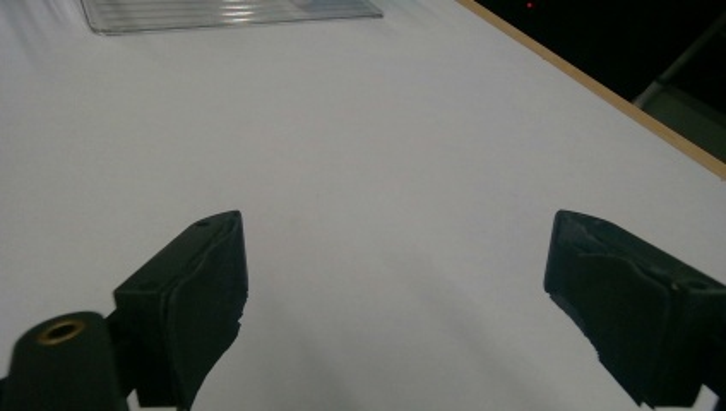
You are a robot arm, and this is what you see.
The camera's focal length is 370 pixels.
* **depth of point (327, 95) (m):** 0.26
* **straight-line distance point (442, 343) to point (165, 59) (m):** 0.24
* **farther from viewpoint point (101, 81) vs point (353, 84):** point (353, 84)
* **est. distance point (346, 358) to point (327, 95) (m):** 0.18
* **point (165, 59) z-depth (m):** 0.24
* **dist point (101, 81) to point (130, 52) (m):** 0.04
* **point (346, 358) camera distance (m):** 0.15
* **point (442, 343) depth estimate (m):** 0.16
